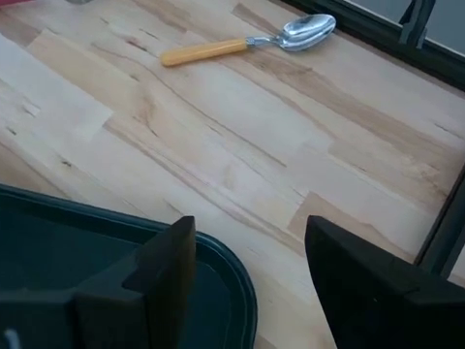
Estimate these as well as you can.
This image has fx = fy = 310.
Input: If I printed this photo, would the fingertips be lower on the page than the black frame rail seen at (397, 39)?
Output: Yes.
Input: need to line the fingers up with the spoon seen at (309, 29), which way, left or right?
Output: For alignment with the spoon seen at (309, 29), the direction of travel is right.
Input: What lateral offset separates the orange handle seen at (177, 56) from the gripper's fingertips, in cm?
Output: Taken left-right from the claw, the orange handle seen at (177, 56) is located 5.9 cm left.
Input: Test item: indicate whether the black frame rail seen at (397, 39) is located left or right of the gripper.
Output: Measured against the claw, the black frame rail seen at (397, 39) lies right.
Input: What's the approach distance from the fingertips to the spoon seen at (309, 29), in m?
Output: Projected onto the approach axis, the distance from the fingertips to the spoon seen at (309, 29) comes to 0.275 m.
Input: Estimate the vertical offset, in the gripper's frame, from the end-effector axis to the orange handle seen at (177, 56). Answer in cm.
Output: The TCP, moving up or down in the gripper's own frame to center on the orange handle seen at (177, 56), needs to go 5.8 cm up.
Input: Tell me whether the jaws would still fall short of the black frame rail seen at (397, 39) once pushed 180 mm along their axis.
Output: yes
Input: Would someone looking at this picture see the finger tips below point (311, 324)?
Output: No.
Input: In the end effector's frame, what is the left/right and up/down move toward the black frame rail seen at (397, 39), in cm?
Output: To line the gripper up with the black frame rail seen at (397, 39) in its own frame, it should move 17.7 cm right and 7.6 cm up.
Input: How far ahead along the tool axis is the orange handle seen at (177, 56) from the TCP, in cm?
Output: To be level with the orange handle seen at (177, 56), the gripper must still advance 28.0 cm.
